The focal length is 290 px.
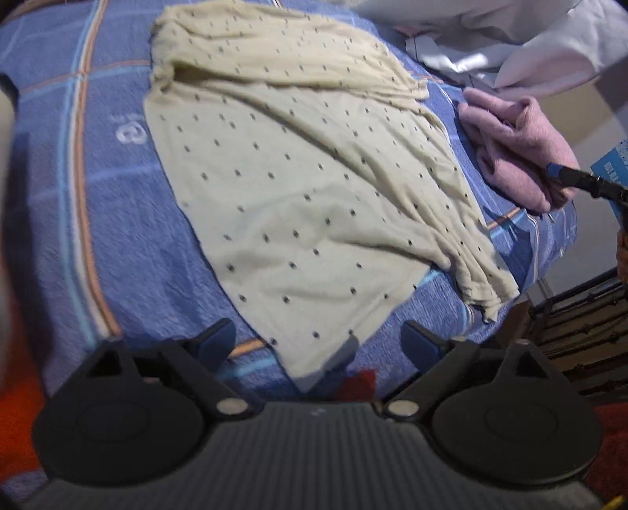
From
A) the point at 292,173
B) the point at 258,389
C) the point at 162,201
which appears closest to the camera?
the point at 258,389

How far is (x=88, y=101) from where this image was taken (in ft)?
0.632

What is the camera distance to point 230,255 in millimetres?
194

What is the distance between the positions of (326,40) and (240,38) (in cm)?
15.8

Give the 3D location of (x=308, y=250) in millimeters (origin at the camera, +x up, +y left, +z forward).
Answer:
(2, 6, 225)

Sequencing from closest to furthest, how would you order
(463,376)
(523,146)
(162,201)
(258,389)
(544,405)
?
1. (544,405)
2. (463,376)
3. (258,389)
4. (162,201)
5. (523,146)

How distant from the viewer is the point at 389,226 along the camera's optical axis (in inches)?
10.37

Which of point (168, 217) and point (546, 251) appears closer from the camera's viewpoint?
point (168, 217)

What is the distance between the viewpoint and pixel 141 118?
0.215m

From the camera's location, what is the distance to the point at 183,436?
0.152 ft

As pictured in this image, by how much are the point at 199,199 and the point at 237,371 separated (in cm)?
13.0

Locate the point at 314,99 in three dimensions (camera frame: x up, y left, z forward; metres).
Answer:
(0.179, 0.002, 0.308)

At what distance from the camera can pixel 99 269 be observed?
0.152m

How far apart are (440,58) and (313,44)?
1.031ft

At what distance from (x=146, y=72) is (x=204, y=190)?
7.12 inches

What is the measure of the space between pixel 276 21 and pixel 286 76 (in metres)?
0.174

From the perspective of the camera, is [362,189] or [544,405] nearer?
[544,405]

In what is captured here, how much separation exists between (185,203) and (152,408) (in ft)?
0.588

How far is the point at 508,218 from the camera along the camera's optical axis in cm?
39.1

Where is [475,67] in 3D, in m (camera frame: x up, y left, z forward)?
(0.412, -0.352, 0.481)

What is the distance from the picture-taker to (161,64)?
0.732 feet

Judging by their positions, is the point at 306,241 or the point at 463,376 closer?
the point at 463,376

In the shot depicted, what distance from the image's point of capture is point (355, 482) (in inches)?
1.55
